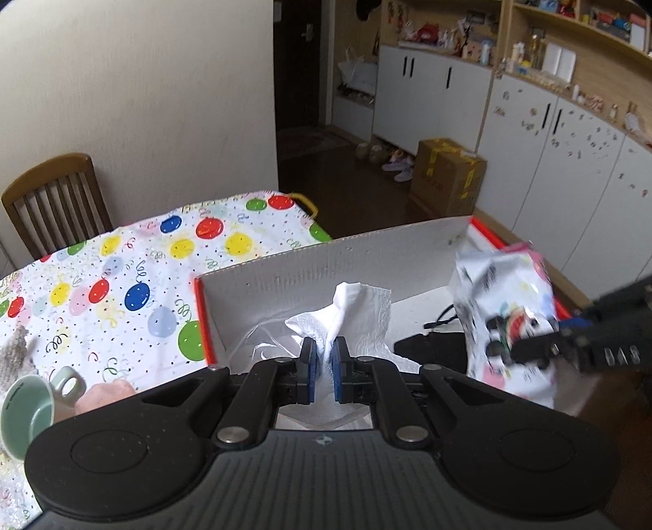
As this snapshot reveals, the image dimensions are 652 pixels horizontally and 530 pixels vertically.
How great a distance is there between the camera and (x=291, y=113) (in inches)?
101.27

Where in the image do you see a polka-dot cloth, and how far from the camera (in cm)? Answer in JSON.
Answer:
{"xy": [122, 277], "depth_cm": 34.5}

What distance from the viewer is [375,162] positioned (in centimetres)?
222.2

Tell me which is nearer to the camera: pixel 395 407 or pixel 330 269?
pixel 395 407

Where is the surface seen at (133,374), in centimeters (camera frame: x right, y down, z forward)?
(-19.2, 10.5, 25.3)

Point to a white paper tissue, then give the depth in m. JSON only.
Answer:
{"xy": [359, 314], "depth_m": 0.159}

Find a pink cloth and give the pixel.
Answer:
(106, 398)

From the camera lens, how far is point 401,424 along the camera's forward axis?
0.060 meters

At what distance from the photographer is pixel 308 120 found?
2.719 metres

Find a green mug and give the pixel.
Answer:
(29,412)

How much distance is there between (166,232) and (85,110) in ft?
2.495

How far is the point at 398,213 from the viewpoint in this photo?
176.0 centimetres

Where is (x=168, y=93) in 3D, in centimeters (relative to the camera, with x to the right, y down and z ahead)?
(-52.4, -60.0, 80.8)

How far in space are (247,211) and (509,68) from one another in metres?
1.664

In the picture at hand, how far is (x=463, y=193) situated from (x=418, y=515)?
1.760 m

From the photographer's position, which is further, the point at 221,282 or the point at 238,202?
the point at 238,202

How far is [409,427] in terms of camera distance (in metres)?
0.059

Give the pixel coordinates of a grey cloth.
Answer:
[14, 355]

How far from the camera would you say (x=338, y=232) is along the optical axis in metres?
1.601

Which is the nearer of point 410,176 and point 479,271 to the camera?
point 479,271

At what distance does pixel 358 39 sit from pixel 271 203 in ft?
8.668

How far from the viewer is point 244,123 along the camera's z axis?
1.035 m
